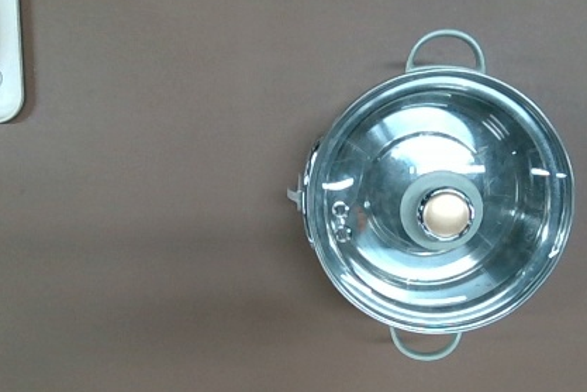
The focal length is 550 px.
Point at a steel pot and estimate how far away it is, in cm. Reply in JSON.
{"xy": [434, 195], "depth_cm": 44.0}
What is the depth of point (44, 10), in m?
0.61
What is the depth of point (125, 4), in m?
0.60
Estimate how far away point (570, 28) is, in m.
0.58
